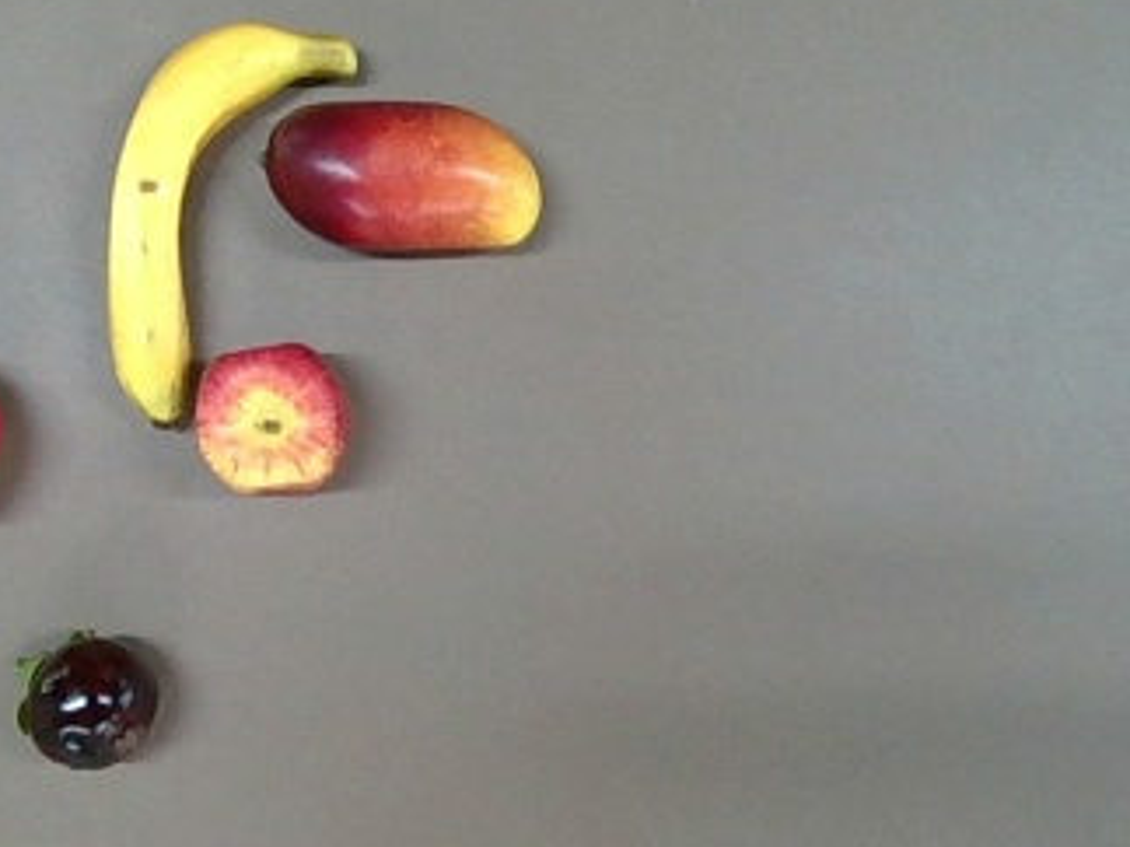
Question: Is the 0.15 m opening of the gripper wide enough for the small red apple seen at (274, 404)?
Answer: yes

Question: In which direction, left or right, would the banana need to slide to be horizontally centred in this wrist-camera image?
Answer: right

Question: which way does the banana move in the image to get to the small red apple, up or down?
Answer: down

